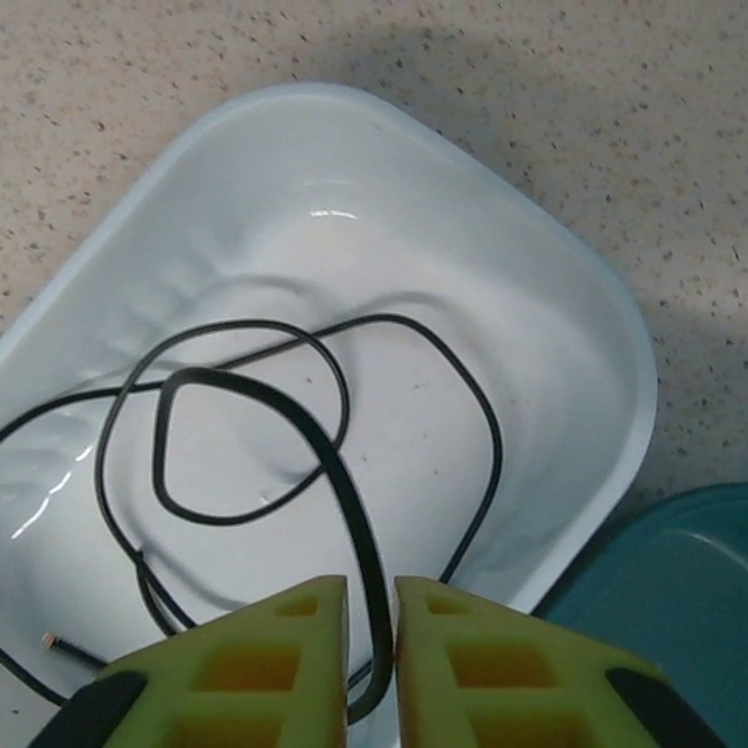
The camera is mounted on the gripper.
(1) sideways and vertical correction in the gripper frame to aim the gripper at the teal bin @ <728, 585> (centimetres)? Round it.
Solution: Right: 12 centimetres; down: 8 centimetres.
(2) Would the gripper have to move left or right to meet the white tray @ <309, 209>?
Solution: Left.
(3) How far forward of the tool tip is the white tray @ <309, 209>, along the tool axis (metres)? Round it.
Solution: ~0.16 metres.
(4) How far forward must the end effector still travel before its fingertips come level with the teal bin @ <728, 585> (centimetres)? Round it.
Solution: ~9 centimetres.
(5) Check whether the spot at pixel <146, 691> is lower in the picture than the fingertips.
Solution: Yes.
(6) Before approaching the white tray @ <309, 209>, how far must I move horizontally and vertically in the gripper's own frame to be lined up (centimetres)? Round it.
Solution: Left: 2 centimetres; up: 3 centimetres.
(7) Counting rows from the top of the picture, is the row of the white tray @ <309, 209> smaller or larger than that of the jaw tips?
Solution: Smaller.
